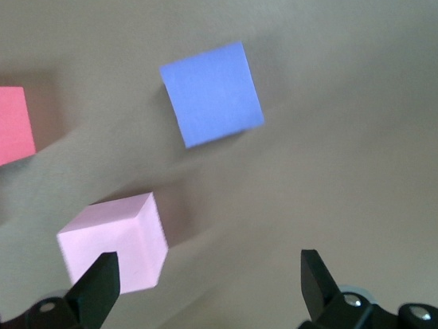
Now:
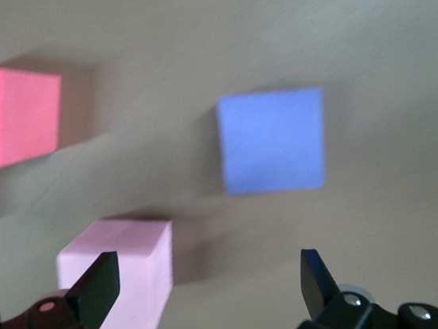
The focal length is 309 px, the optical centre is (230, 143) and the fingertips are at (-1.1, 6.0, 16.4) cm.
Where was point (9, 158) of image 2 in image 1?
out of view
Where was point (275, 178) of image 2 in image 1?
[224, 123]
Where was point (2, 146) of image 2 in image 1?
out of view
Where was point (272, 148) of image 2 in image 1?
[215, 99]
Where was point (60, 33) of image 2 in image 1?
[13, 47]
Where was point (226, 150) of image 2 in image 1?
[177, 110]
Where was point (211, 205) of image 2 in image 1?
[183, 168]
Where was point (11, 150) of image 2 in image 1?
out of view
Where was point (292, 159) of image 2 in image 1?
[234, 105]
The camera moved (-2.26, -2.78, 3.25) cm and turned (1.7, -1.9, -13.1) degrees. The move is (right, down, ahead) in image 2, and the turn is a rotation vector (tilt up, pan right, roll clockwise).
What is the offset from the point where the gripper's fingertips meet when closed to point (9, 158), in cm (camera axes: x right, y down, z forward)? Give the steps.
Match in image 1: out of view, so can't triangulate
Depth ~ 19.9 cm
Right of the camera ~ -14.4 cm
Down from the camera ~ 1.0 cm
Offset = (right, down, depth) - fingertips = (-14.4, 1.0, 19.9) - (-1.1, 6.0, 16.4) = (-13.3, -5.0, 3.5) cm
Would closing now pinch that exact spot? no
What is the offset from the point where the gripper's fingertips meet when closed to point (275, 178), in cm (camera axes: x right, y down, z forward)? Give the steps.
Match in image 1: (224, 123)
Lens distortion: small
With the camera's turn undone = (224, 123) rotated by (-1.7, 1.9, 13.1) degrees = (238, 132)
Parallax in y = 132 - 178 = -46 px
Pixels from centre = 132 - 143 = -11 px
Depth = (focal length * move down - pixels from centre * move ahead) / parallax = (309 * (-2.78) - (-11) * 3.25) / (-46) = (-859.02 - (-35.75)) / (-46) = -823.27 / (-46) = 17.9 cm
Right of the camera = (x - centre x) * depth / focal length = (275 - 230) * 17.9 / 309 = 2.6 cm
Down from the camera = (y - centre y) * depth / focal length = (178 - 143) * 17.9 / 309 = 2.0 cm
Offset = (right, down, depth) - fingertips = (2.6, 2.0, 17.9) - (-1.1, 6.0, 16.4) = (3.7, -4.0, 1.5) cm
Would closing now pinch that exact spot? no
